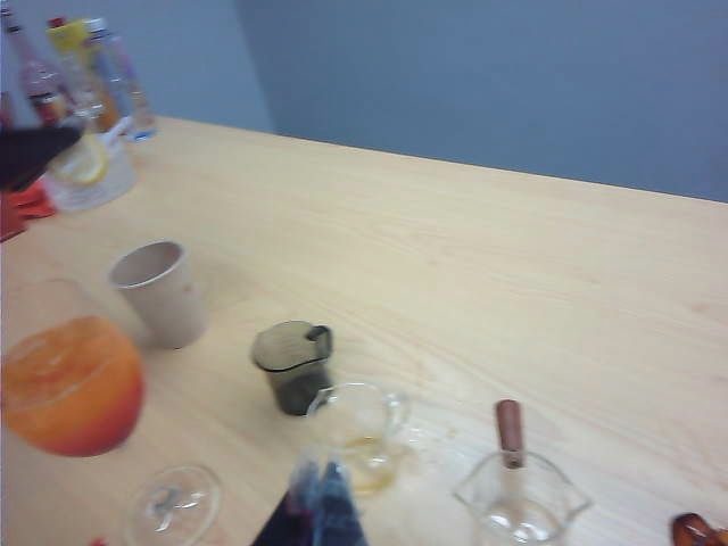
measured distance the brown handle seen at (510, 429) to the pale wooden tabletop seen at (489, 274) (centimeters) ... 23.1
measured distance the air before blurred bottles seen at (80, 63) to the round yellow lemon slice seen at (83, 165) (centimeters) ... 70.6
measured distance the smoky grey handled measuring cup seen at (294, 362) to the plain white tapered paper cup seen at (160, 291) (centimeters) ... 15.4
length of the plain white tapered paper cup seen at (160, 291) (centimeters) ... 11.1
